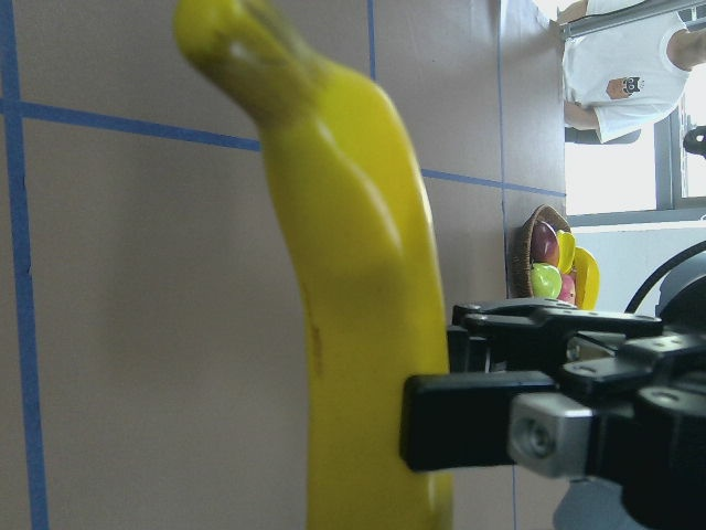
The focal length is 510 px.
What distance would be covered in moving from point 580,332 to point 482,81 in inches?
29.98

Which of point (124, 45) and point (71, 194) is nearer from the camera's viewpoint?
point (71, 194)

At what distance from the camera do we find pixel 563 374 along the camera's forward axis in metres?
0.12

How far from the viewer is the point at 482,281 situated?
2.811 ft

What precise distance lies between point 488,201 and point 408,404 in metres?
0.79

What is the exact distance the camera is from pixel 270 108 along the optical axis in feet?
0.38

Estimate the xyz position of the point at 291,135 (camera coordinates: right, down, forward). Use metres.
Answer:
(-0.014, -0.031, 0.121)

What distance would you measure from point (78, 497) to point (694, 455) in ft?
1.23

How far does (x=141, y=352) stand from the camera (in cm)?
38.3

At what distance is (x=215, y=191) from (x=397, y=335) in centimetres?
34.1

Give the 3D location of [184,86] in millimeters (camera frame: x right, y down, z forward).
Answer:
(-136, -145, 413)

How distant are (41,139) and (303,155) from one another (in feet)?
0.94

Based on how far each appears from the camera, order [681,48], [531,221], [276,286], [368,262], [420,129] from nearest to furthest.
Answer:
[368,262] → [276,286] → [420,129] → [531,221] → [681,48]

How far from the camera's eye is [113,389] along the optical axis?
366mm

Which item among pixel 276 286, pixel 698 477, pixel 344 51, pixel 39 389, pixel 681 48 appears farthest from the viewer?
pixel 681 48

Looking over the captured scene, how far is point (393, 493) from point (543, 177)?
3.518 feet

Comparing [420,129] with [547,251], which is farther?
[547,251]

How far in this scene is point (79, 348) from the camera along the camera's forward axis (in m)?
0.35

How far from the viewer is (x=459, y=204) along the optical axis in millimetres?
793

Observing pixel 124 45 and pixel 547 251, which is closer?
pixel 124 45

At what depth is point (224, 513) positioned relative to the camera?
441 mm

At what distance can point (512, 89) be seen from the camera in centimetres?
96.5

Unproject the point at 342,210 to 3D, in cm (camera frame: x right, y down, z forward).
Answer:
(-0.3, -1.4, 12.6)
